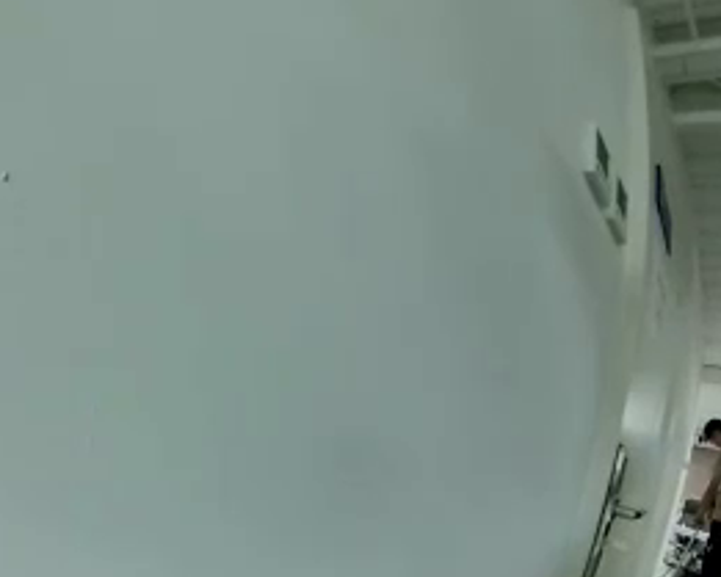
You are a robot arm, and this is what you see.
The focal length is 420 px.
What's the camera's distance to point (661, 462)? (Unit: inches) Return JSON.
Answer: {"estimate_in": 56}
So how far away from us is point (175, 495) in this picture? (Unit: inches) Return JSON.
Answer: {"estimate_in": 6}
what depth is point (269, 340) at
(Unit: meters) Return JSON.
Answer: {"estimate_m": 0.19}
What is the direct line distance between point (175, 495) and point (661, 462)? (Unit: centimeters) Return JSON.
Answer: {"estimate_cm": 194}
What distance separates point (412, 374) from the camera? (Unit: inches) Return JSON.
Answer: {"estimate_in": 10}
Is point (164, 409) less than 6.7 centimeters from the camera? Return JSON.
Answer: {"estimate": false}
